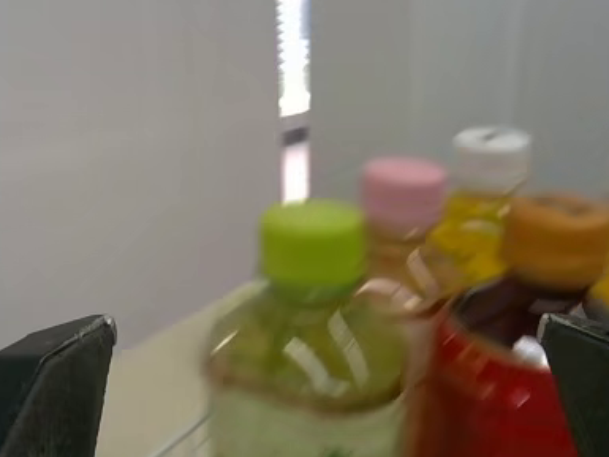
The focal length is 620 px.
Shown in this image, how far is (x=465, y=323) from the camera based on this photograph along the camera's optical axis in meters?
0.202

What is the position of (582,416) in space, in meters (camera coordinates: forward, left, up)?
(0.090, -0.040, -0.027)

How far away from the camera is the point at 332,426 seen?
0.555 feet

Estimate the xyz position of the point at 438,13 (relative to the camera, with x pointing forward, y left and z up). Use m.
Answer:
(0.841, -0.174, 0.279)

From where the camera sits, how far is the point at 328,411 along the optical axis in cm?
16.8

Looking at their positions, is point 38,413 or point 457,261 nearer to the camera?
point 38,413

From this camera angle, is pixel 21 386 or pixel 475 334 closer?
pixel 21 386

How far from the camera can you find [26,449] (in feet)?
0.209

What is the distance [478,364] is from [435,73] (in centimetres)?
72.1

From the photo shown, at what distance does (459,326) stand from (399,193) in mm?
51

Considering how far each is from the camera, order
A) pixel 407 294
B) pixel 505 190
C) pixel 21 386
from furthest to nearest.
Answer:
1. pixel 505 190
2. pixel 407 294
3. pixel 21 386

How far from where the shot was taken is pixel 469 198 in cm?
27.4

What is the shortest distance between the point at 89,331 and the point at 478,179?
0.212 m

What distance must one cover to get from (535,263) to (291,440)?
0.092 metres

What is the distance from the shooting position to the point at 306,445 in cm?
17.1

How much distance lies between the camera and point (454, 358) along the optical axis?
19.5 centimetres

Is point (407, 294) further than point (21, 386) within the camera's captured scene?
Yes

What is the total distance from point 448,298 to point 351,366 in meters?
0.055

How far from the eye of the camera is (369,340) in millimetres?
178

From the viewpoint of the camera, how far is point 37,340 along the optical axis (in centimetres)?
8.3

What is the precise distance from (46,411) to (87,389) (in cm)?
1.3

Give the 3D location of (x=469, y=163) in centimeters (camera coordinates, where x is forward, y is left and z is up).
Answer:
(26.9, -6.9, 2.7)

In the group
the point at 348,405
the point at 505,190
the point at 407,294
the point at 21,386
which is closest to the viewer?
the point at 21,386
